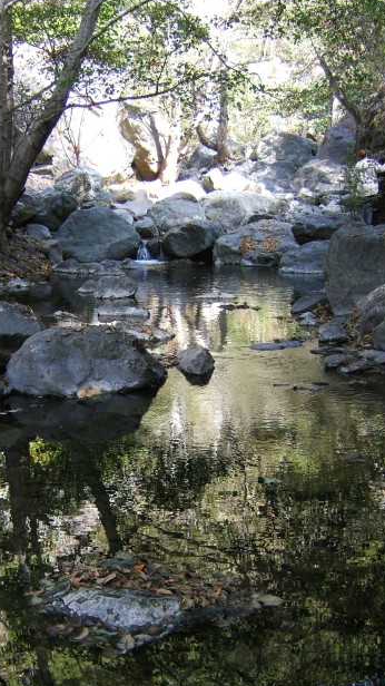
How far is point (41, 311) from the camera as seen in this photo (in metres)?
13.6

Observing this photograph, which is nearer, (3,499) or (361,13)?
(3,499)

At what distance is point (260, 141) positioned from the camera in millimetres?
37752

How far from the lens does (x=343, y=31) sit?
12.7 meters

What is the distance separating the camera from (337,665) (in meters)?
3.75

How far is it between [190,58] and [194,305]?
22.0m

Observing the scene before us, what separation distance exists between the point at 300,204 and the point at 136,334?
18500 mm

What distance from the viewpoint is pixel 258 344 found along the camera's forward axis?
11074 mm

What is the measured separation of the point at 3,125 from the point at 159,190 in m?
17.4

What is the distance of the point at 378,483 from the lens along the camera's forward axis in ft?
19.7

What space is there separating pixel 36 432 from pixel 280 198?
23.7 meters

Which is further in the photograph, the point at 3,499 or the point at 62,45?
the point at 62,45

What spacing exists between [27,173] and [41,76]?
14.8 metres

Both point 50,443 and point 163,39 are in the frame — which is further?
point 163,39

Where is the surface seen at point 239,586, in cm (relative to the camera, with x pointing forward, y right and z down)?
(447, 25, 127)

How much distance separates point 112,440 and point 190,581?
9.38 feet

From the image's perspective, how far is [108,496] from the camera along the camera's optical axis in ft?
19.1

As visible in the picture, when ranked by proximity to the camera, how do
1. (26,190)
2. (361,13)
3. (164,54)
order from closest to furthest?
(361,13) → (164,54) → (26,190)

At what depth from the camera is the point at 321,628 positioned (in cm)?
404

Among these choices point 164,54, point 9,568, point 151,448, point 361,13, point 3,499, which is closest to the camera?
point 9,568

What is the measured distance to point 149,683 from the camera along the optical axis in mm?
3630

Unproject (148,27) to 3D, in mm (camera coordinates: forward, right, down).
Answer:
(16185, -809, -5795)

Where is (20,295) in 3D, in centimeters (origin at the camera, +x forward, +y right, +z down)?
(1542, -305, -84)
